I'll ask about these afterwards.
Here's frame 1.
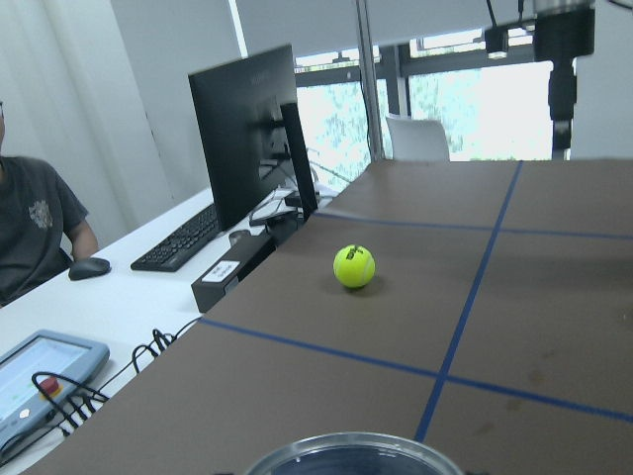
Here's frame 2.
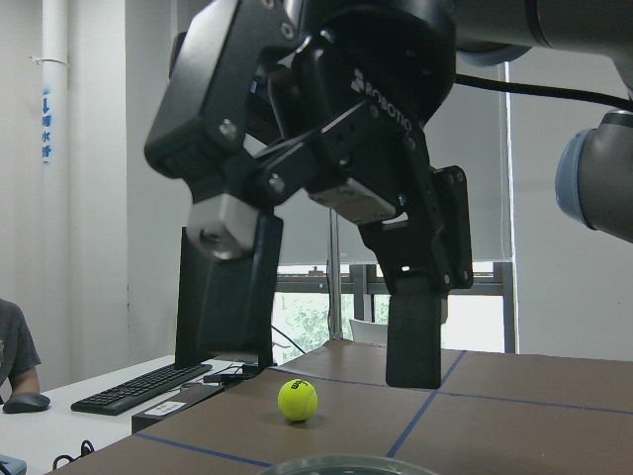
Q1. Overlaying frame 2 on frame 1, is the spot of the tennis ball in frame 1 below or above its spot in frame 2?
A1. above

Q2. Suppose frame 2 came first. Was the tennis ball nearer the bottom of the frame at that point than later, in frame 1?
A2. yes

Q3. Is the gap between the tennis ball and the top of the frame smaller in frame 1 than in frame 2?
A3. yes

